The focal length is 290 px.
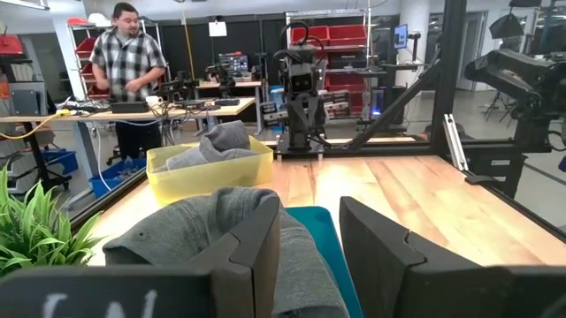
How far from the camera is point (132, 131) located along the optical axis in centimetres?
291.5

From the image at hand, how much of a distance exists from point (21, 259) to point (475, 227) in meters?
0.566

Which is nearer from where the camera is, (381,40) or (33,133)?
(33,133)

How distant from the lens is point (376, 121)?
0.800 metres

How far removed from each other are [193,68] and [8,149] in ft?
10.125

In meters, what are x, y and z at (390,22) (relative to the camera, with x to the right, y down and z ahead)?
(1.787, -2.371, 4.833)

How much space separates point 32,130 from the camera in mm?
2610

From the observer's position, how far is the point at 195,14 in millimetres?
4925

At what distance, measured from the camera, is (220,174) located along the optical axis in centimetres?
60.2

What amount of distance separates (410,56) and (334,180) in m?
4.978

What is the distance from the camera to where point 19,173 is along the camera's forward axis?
8.849ft

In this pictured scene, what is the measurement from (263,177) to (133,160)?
2.929 metres

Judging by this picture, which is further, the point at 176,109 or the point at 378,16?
the point at 378,16

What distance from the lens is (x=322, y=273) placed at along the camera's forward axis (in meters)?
0.184

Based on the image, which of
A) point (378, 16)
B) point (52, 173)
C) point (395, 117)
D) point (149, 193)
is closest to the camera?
point (149, 193)

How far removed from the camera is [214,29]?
4.994 metres

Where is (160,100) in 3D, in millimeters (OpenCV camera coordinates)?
(-1153, -569, 2635)

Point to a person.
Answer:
(128, 57)
